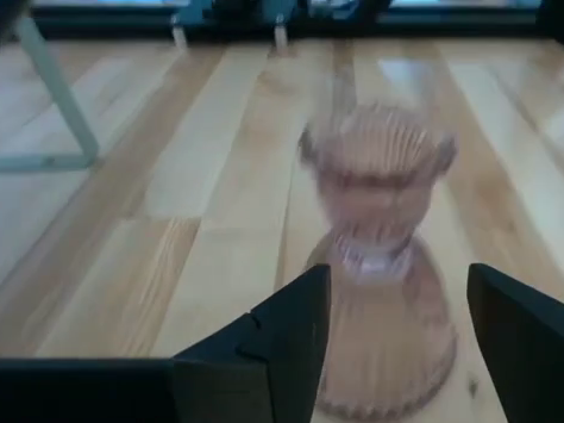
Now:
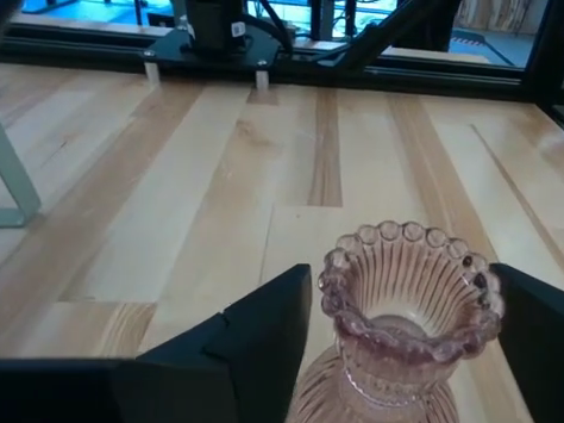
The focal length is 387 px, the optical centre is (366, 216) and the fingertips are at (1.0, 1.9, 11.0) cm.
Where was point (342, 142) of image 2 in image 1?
[358, 85]
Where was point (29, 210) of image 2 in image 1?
[91, 154]
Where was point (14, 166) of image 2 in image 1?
[77, 114]
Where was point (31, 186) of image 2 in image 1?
[91, 133]
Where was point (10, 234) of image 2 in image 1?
[77, 174]
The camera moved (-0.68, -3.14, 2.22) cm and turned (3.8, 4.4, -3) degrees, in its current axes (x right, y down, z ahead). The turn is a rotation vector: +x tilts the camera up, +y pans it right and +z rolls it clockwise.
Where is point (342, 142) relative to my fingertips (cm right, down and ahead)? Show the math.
In image 1: (358, 85)
Lens distortion: small
With the camera's turn undone = (358, 85) rotated by (-3.8, -4.4, 3) degrees = (335, 112)
Parallax in y = 112 - 142 = -30 px
Pixels from centre = 112 - 216 = -104 px
Depth = (focal length × move down - pixels from centre × move ahead) / parallax = (387 × (-3.14) - (-104) × 2.22) / (-30) = (-1215.18 - (-230.88)) / (-30) = -984.3 / (-30) = 32.8 cm
Right of the camera = (x - centre x) × depth / focal length = (342 - 366) × 32.8 / 387 = -2.0 cm
Down from the camera = (y - centre y) × depth / focal length = (142 - 216) × 32.8 / 387 = -6.3 cm
From the fingertips = (right, down, depth) - fingertips = (-2.0, -6.3, 32.8) - (1.0, 1.9, 11.0) = (-3.0, -8.2, 21.8) cm
Between the fingers? no
